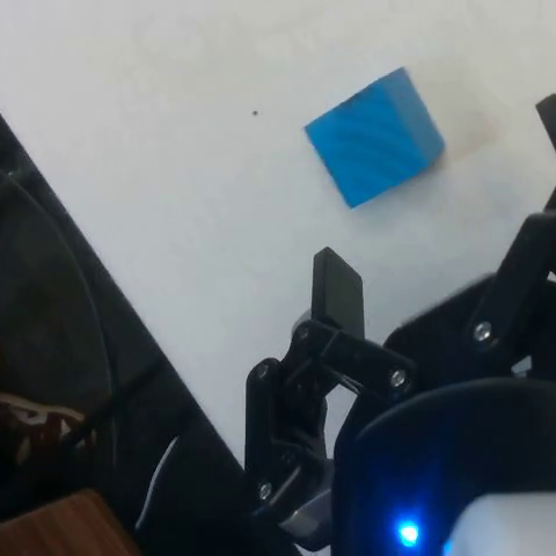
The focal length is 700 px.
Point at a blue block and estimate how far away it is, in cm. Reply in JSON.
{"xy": [378, 139], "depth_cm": 35.2}
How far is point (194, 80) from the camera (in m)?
0.428
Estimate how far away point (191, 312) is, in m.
0.496
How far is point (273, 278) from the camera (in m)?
0.463
